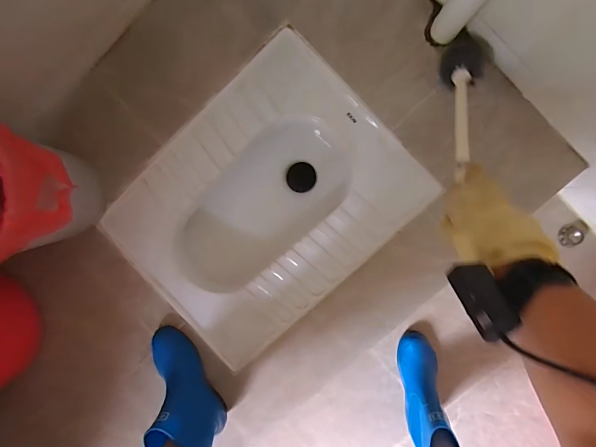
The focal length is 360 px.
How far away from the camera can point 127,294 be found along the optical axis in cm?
75.5

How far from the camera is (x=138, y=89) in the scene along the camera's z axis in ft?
2.441

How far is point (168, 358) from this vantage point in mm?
726

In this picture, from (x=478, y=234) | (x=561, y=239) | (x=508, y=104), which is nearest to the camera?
(x=478, y=234)

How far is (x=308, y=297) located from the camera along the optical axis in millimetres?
736

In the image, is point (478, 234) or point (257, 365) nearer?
point (478, 234)

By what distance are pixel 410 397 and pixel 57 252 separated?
847mm

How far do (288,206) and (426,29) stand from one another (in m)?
0.449

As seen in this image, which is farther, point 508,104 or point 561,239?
point 561,239

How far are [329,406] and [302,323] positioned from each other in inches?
13.28

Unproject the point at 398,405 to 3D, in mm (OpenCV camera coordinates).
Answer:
(250, 455, 906)

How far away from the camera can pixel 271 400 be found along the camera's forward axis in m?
0.745

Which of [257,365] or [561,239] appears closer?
[257,365]

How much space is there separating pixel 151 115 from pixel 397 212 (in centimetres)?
55.4

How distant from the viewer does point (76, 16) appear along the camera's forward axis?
64.4cm

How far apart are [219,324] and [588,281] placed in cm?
89.9

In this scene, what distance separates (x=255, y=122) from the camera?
2.378 ft

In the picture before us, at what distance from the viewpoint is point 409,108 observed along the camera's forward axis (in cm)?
71.6

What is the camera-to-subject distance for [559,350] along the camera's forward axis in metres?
0.267

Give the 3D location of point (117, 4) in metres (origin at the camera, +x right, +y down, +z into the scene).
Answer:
(-0.353, -0.426, 0.683)

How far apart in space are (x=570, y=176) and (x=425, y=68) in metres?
0.344

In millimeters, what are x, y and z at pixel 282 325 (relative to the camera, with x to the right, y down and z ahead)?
(-33, 209, 735)

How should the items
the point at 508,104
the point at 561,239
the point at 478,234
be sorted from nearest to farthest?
the point at 478,234 → the point at 508,104 → the point at 561,239
